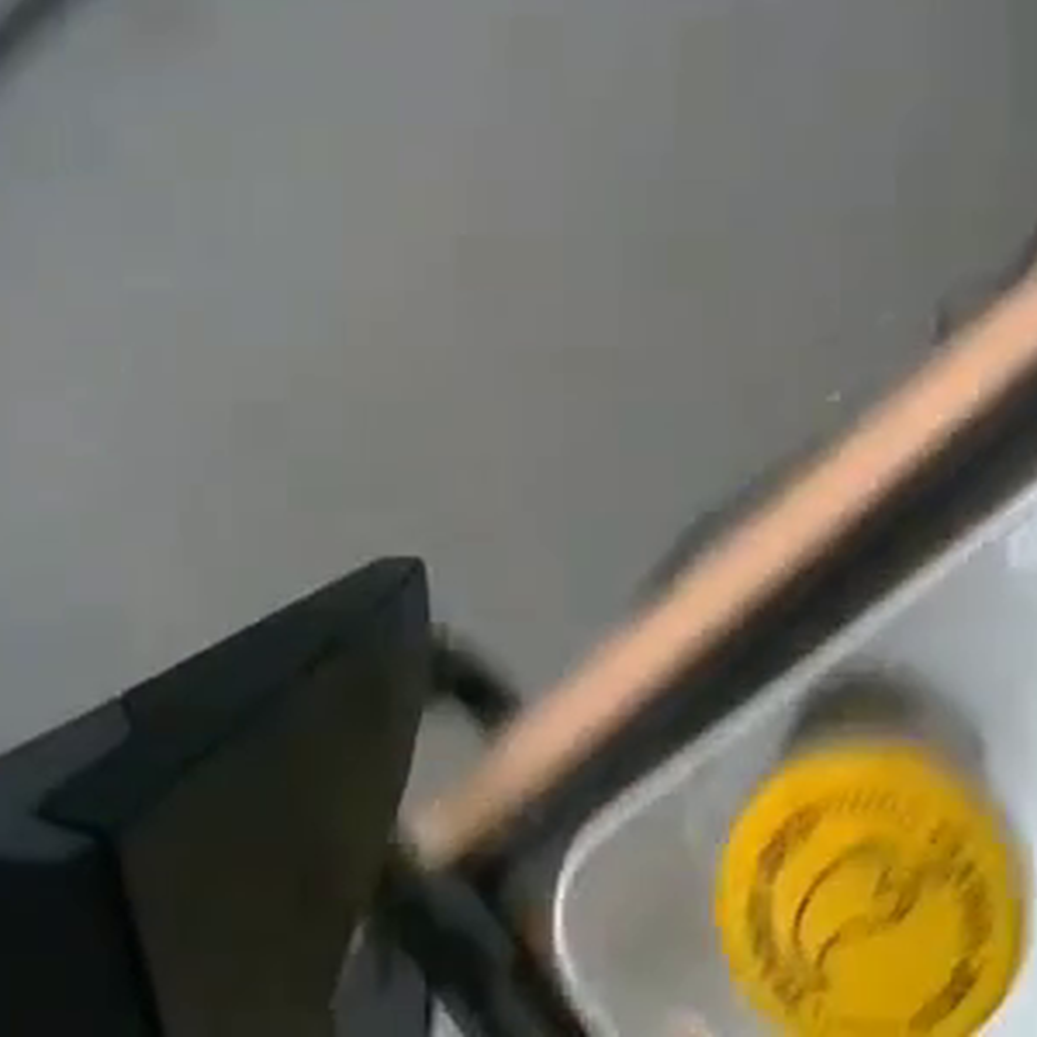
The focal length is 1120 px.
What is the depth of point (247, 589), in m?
1.261
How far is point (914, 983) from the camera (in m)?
0.170
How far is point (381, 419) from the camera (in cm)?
124.2
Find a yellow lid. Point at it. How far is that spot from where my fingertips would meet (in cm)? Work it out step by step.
Where the fingertips would meet: at (787, 621), depth: about 11.0 cm
Yellow lid: at (869, 903), depth: about 17.1 cm
Ahead = object depth - fingertip depth = 17.1 - 11.0 = 6.1 cm
Right of the fingertips: about 1.8 cm
Down from the fingertips: about 5.4 cm
Total distance = sqrt(ahead^2 + right^2 + down^2) = sqrt(6.1^2 + 1.8^2 + 5.4^2) = 8.3 cm
